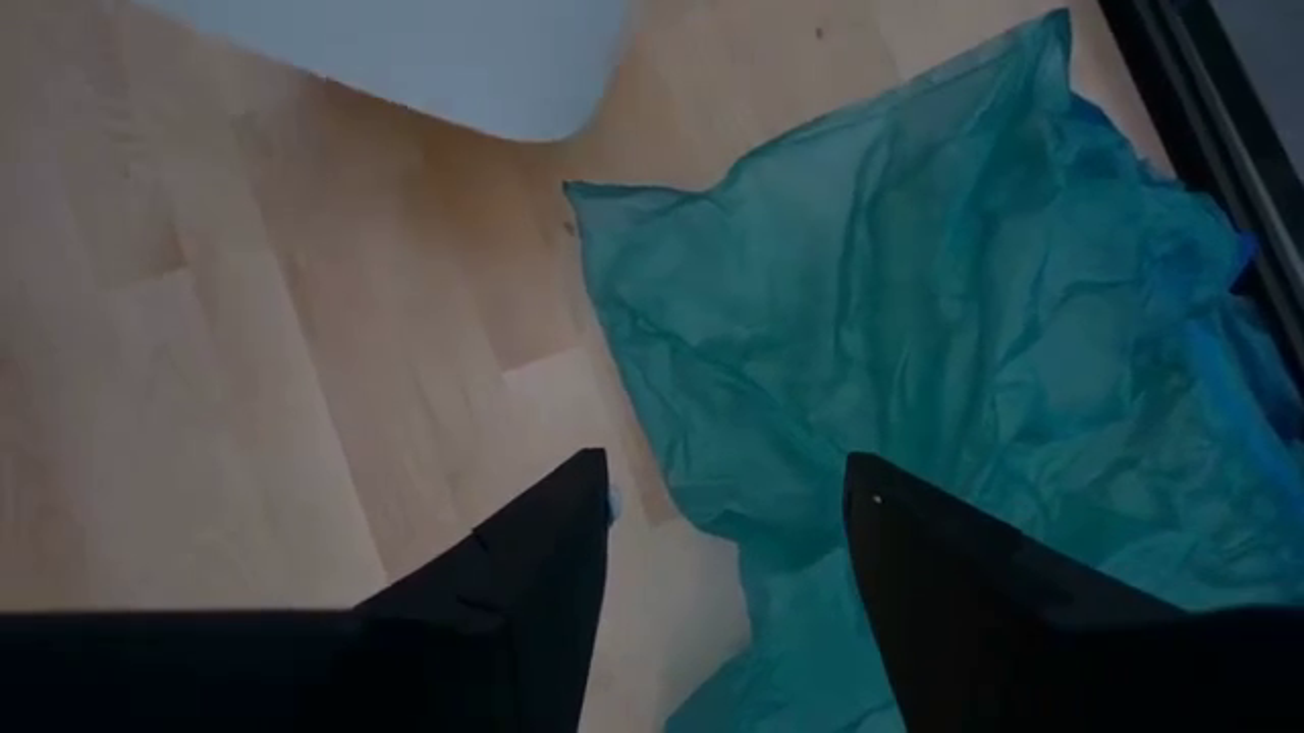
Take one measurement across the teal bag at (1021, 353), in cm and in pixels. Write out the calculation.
Real span ~ 27.6 cm
Endpoints: (663, 468), (1226, 289)
Span in the image = sqrt((1226 - 663)**2 + (468 - 289)**2) = 591 px
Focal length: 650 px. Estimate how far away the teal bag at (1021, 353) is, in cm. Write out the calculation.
Distance from the camera = focal length * real span / span in the image = 650 * 27.6 / 591 = 30.4 cm
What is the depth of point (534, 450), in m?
0.31
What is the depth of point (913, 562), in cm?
7.7
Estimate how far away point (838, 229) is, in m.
0.31
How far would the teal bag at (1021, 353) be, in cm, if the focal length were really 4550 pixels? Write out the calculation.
Distance from the camera = focal length * real span / span in the image = 4550 * 27.6 / 591 = 212.5 cm
